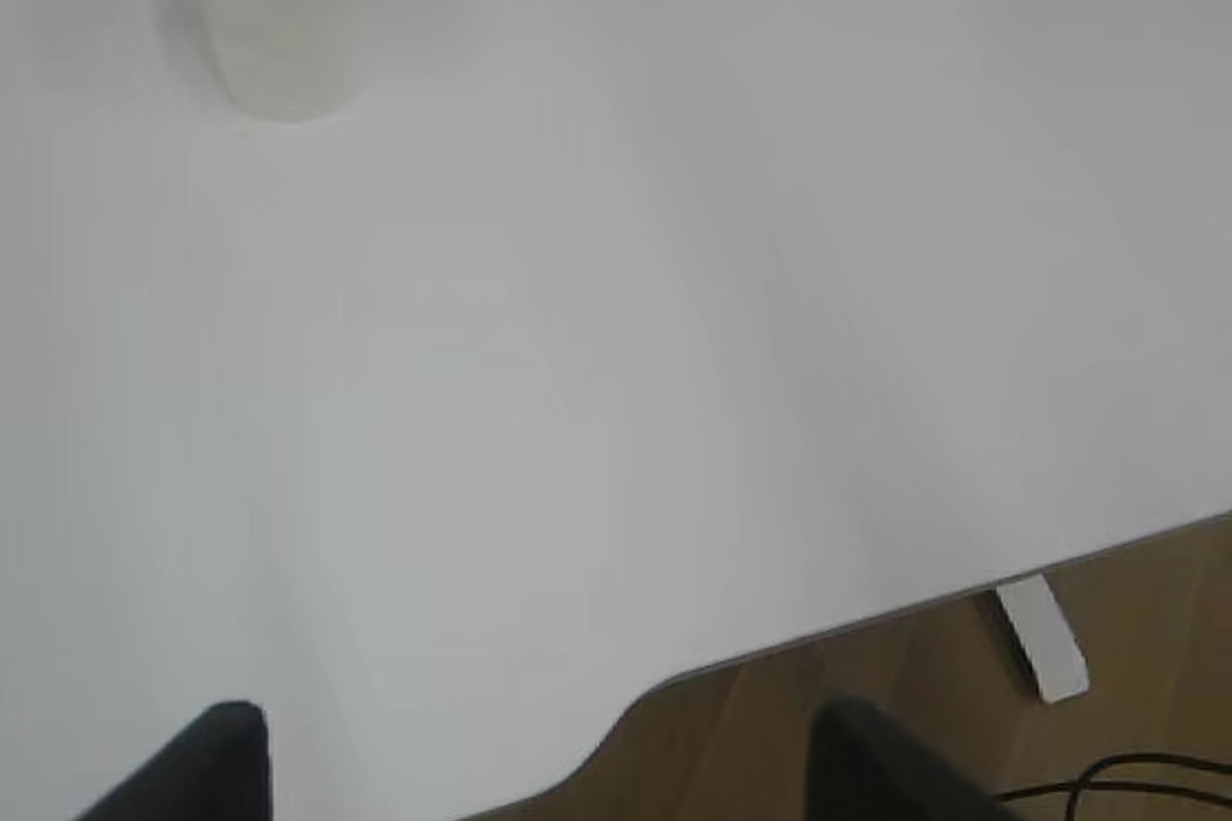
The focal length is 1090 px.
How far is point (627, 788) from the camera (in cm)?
112.9
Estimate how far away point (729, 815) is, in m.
1.133
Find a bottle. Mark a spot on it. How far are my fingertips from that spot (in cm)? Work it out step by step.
Where the fingertips would meet: at (542, 783), depth ≈ 12.0 cm
Bottle: at (283, 49), depth ≈ 41.6 cm
Ahead = object depth - fingertip depth = 41.6 - 12.0 = 29.6 cm
Right of the fingertips ≈ -9.3 cm
Down from the fingertips ≈ -20.1 cm
Straight-line distance = sqrt(ahead^2 + right^2 + down^2) = sqrt(29.6^2 + (-9.3)^2 + (-20.1)^2) = 37.0 cm
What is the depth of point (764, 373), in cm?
44.8
